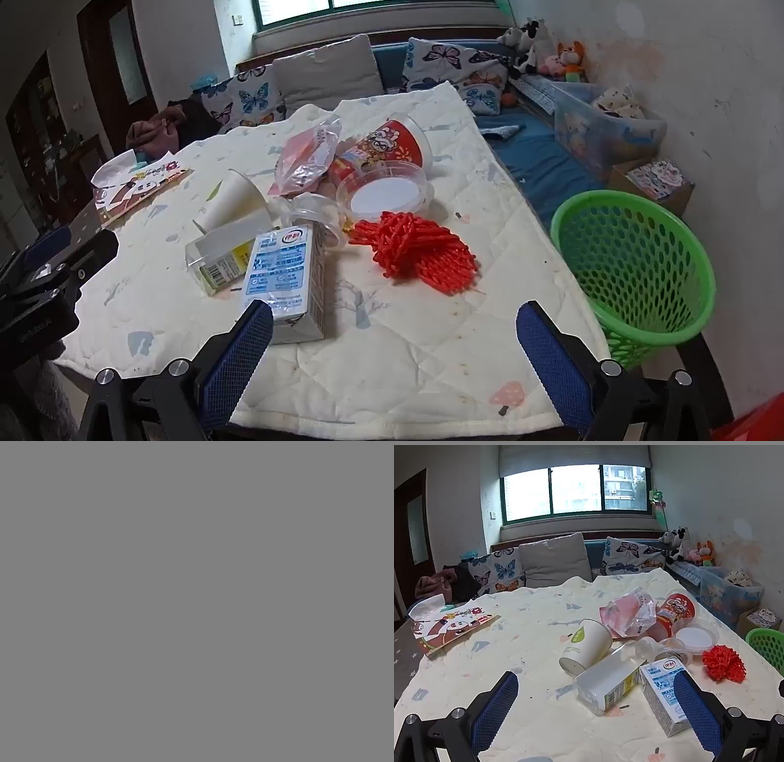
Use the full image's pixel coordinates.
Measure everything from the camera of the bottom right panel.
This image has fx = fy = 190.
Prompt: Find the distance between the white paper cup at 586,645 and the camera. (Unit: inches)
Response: Around 11.5 in.

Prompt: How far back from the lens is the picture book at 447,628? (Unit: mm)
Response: Around 451 mm.

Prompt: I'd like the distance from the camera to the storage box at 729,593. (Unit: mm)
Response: Around 919 mm.

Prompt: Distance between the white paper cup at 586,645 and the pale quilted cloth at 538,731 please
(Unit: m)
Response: Around 0.149 m.

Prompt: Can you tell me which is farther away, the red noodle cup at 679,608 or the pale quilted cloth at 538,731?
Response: The red noodle cup.

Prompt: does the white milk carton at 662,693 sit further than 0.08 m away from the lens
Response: Yes.

